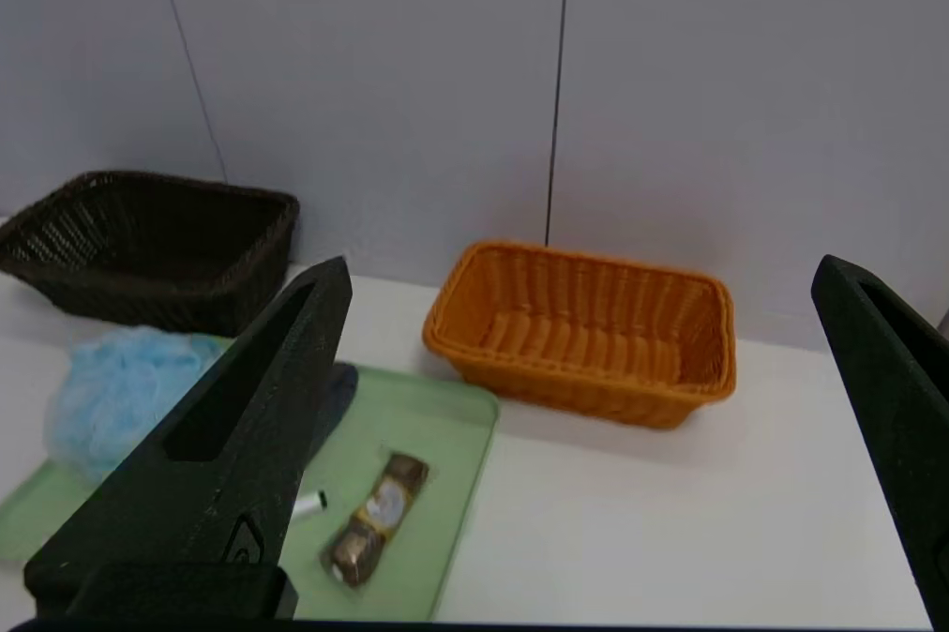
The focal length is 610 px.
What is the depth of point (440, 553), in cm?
49.4
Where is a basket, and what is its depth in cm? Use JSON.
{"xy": [595, 337], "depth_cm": 70.3}
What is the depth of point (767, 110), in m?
0.55
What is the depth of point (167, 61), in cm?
65.2
